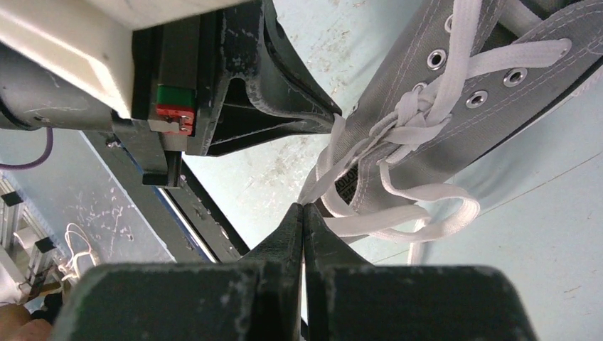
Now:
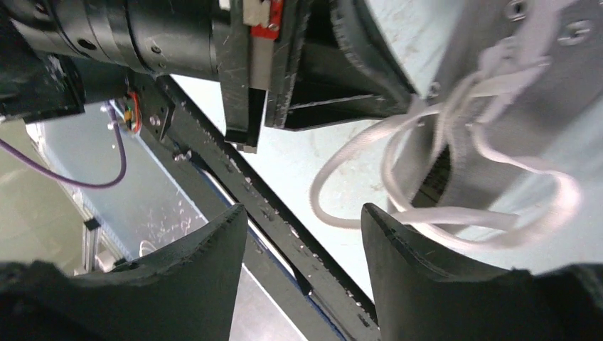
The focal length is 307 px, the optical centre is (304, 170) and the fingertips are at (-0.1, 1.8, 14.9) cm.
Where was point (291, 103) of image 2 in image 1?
[212, 142]
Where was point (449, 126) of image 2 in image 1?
[360, 159]
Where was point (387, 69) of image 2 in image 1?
[310, 100]
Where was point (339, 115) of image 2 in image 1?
[265, 136]
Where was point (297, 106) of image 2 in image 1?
[219, 141]
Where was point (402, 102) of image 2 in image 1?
[325, 124]
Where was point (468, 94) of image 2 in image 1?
[383, 137]
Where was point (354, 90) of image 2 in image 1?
[277, 120]
